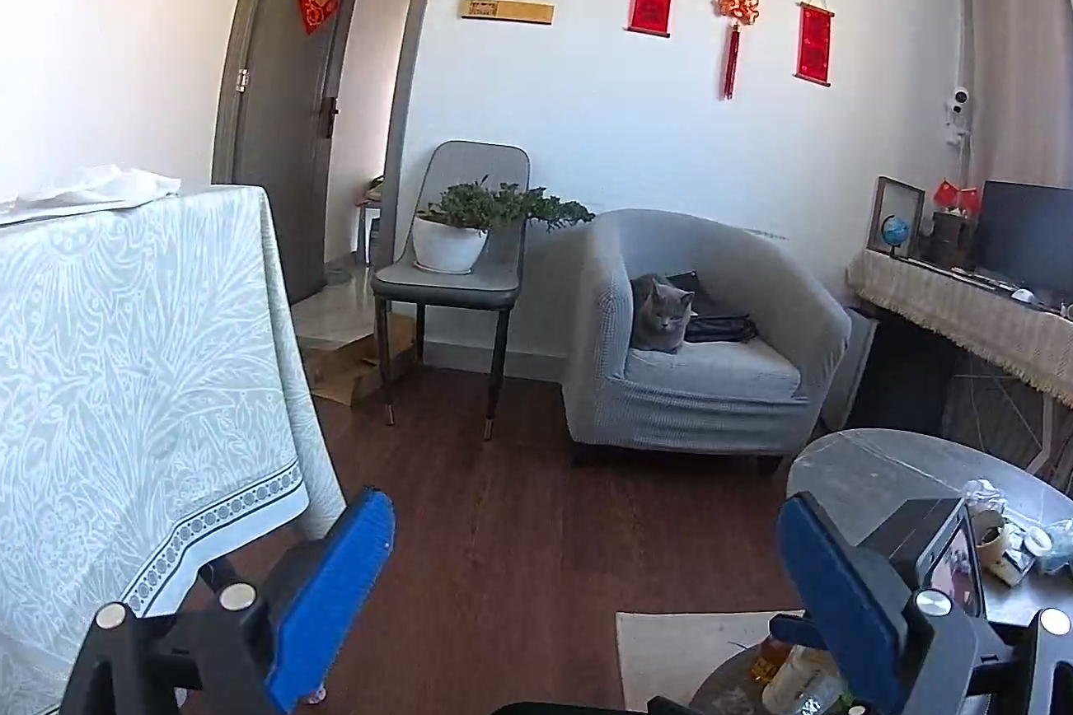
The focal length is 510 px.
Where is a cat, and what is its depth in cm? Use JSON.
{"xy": [661, 307], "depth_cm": 116.3}
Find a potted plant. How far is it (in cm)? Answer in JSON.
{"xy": [451, 232], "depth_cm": 132.8}
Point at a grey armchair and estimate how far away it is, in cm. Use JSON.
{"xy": [707, 396], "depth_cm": 121.7}
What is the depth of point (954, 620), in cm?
6.0
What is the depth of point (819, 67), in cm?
150.9
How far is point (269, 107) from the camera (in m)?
1.784
